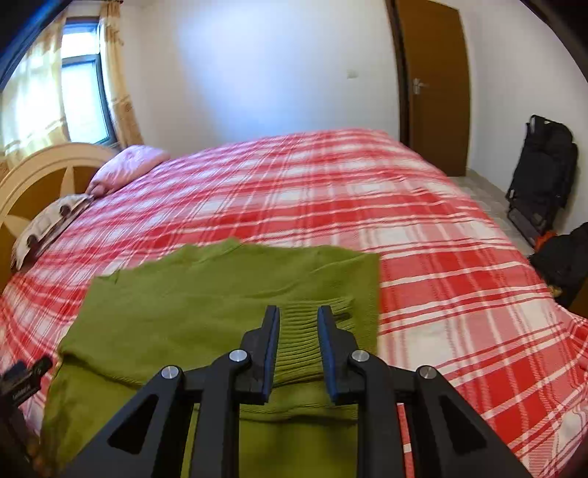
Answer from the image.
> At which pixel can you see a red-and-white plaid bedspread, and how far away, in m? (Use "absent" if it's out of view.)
423,235, 0.277 m
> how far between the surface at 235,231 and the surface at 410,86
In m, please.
2.096 m.
